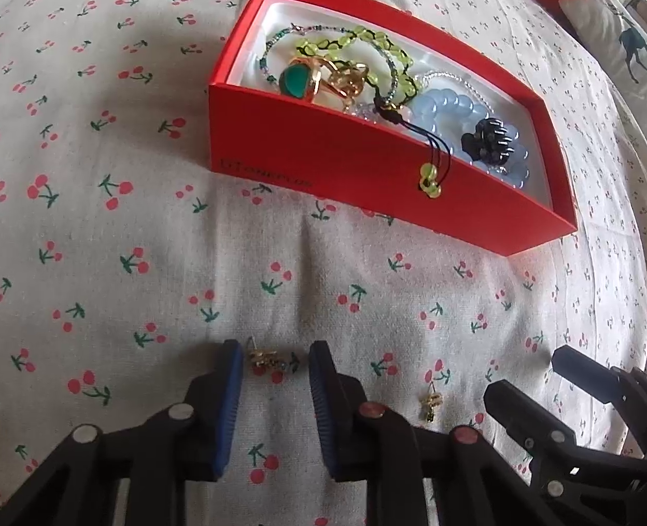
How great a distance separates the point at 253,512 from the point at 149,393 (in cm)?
6.6

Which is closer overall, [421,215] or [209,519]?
[209,519]

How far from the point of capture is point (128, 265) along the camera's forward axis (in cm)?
10.7

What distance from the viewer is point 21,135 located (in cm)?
9.6

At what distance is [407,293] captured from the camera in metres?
0.145

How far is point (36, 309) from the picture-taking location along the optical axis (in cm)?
8.9

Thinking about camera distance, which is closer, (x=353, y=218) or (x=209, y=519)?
(x=209, y=519)

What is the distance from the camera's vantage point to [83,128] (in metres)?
0.108

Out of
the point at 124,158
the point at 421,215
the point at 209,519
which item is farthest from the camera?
the point at 421,215

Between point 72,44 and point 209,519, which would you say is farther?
point 72,44

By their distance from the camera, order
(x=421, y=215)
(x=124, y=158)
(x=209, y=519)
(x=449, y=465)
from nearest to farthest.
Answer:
(x=449, y=465)
(x=209, y=519)
(x=124, y=158)
(x=421, y=215)

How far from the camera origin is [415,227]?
15.9 cm

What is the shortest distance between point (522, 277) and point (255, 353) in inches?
6.49

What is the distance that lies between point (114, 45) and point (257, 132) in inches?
4.95

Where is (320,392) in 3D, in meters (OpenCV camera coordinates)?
(0.000, 0.040, 0.093)

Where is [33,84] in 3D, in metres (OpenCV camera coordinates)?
(-0.159, -0.107, 0.103)

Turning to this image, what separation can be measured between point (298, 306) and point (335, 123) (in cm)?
7.2

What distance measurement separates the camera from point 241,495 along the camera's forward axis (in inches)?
3.95

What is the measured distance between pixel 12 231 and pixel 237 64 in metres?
0.120

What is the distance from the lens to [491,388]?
0.432 feet

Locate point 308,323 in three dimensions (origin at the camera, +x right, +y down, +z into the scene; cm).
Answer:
(-0.6, 2.5, 12.9)

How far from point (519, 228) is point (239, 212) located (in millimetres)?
137

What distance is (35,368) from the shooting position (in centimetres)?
8.4
